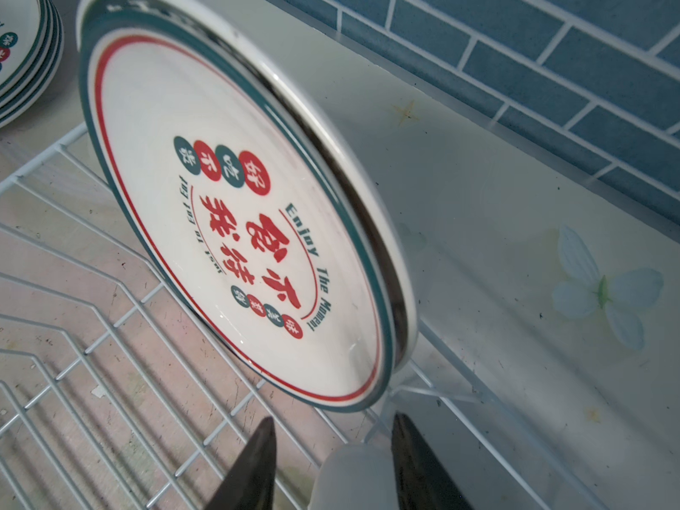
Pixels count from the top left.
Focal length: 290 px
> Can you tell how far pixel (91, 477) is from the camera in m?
0.210 m
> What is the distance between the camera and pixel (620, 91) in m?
0.266 m
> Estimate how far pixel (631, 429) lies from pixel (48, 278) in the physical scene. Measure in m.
0.527 m
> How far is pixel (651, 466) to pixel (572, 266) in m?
0.165 m
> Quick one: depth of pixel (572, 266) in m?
0.284 m
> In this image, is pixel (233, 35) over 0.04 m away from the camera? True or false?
true
